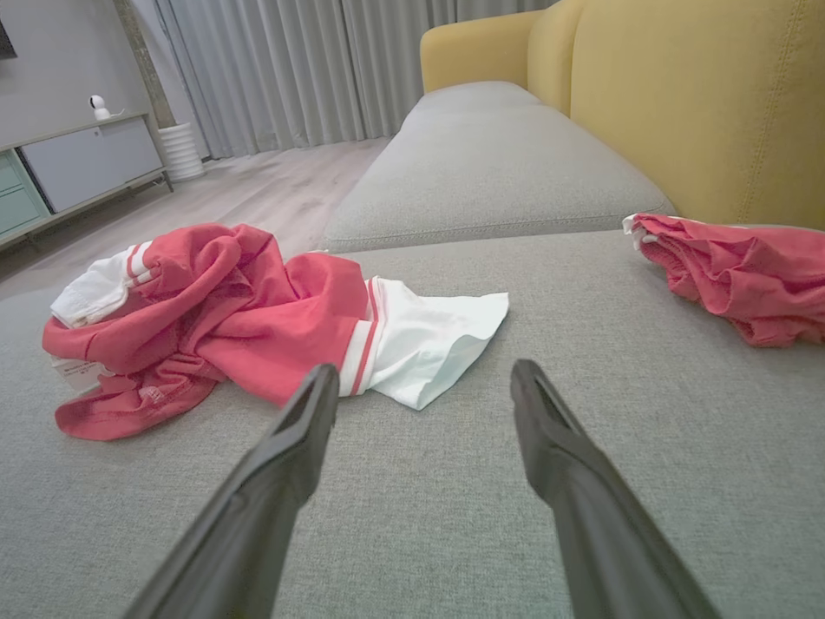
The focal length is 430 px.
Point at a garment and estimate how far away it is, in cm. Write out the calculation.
Position in the image: (188, 312)
Endpoints: (42, 343), (506, 297)
Size in the image = √((506 - 42)² + (343 - 297)²) = 466 px
Actual size ≈ 30.0 cm
Depth = focal length · actual size / size in the image = 430 · 30.0 / 466 = 27.7 cm
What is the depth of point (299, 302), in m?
0.281
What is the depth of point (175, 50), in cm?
330.8
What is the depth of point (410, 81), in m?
3.307
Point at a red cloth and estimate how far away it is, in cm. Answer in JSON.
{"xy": [789, 281], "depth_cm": 23.9}
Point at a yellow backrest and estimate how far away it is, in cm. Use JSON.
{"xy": [778, 101], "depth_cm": 45.6}
